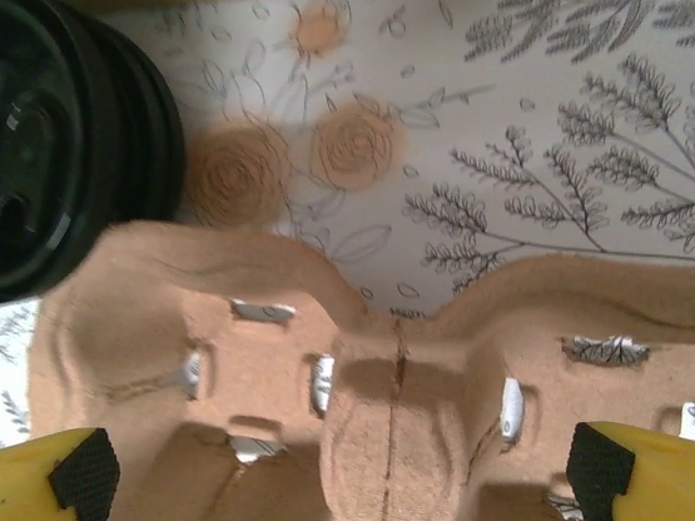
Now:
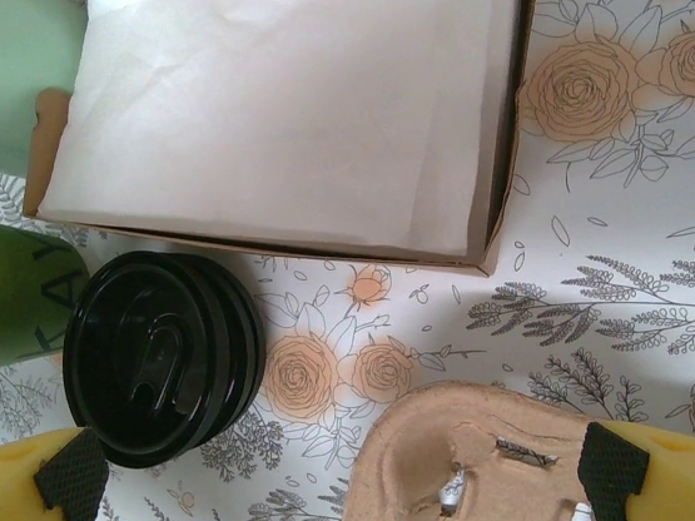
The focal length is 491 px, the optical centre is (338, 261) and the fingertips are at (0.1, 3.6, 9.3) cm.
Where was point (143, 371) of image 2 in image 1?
[5, 178]
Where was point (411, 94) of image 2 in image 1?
out of view
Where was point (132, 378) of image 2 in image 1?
out of view
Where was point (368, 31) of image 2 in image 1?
out of view
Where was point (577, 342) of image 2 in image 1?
[626, 47]
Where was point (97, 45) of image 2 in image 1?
out of view
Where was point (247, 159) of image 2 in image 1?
out of view
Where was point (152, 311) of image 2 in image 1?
[9, 89]
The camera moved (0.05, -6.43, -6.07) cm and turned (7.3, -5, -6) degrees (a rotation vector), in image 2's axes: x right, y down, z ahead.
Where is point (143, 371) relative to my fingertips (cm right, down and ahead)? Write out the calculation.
Same point in image 1: (5, 178)
Lens distortion: small
Corrected for the turn = (5, 178) rotated by (-7.3, 5, 6) degrees = (75, 214)
Shift in y = 214 − 371 = -157 px
Pixels from centre = 214 − 261 = -47 px
Depth = (focal length × move down − pixels from centre × move ahead) ÷ shift = (491 × (-6.43) − (-47) × (-6.07)) ÷ (-157) = (-3157.13 − 285.29) ÷ (-157) = -3442.42 ÷ (-157) = 21.9 cm
Right of the camera = (x − centre x) × depth ÷ focal length = (143 − 338) × 21.9 ÷ 491 = -8.7 cm
Down from the camera = (y − centre y) × depth ÷ focal length = (371 − 261) × 21.9 ÷ 491 = 4.9 cm
From the fingertips = (right, down, depth) − fingertips = (-8.7, 4.9, 21.9) − (0.1, 3.6, 9.3) = (-8.8, 1.3, 12.6) cm
Would closing now pinch that exact spot? no
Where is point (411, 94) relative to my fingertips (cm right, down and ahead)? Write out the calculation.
Same point in image 1: out of view, so can't triangulate
Estimated depth ≈ 16.9 cm
Right of the camera = (x − centre x) × depth ÷ focal length = (411 − 338) × 16.9 ÷ 491 = 2.5 cm
Down from the camera = (y − centre y) × depth ÷ focal length = (94 − 261) × 16.9 ÷ 491 = -5.7 cm
From the fingertips = (right, down, depth) − fingertips = (2.5, -5.7, 16.9) − (0.1, 3.6, 9.3) = (2.4, -9.3, 7.6) cm
Would closing now pinch that exact spot? no
